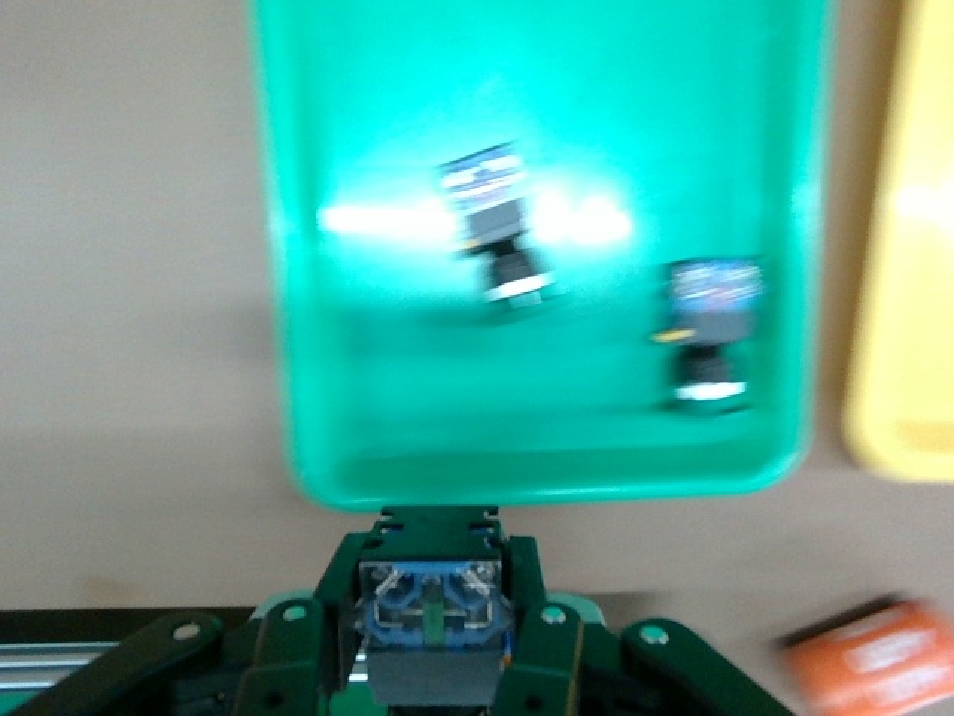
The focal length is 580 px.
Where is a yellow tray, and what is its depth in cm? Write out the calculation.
Location: (899, 413)
Opposite edges: (899, 45), (899, 478)
Size in pixels = 478 − 45 = 433 px
True size ≈ 21.3 cm
Distance from the camera = focal length × true size / size in pixels = 580 × 21.3 / 433 = 28.5 cm
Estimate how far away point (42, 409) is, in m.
0.297
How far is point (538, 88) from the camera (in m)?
0.278
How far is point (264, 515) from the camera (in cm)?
30.9
